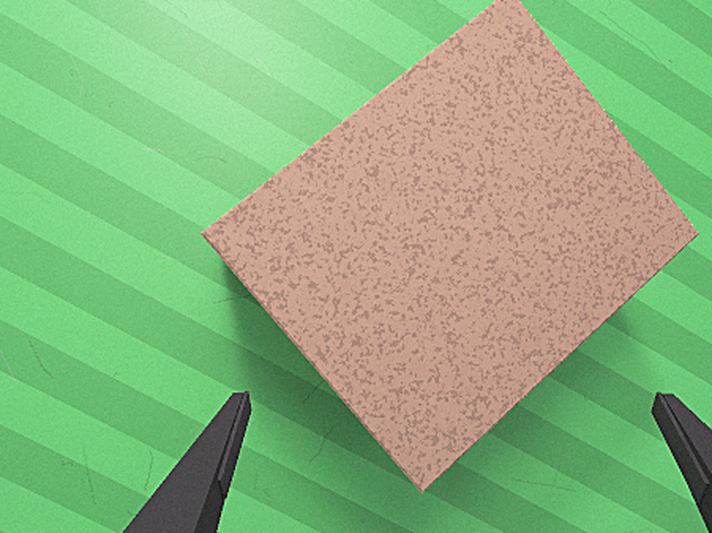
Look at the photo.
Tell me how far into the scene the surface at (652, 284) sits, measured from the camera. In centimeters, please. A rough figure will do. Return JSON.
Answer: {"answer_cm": 28}
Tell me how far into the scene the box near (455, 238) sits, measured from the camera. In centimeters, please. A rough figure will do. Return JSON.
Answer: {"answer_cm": 19}
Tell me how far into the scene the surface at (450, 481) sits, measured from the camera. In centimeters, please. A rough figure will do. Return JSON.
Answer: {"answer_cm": 26}
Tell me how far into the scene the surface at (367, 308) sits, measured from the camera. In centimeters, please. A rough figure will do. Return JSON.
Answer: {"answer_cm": 18}
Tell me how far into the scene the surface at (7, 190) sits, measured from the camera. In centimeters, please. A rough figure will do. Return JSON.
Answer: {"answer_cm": 24}
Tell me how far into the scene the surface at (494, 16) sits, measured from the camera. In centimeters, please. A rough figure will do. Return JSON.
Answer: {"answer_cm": 19}
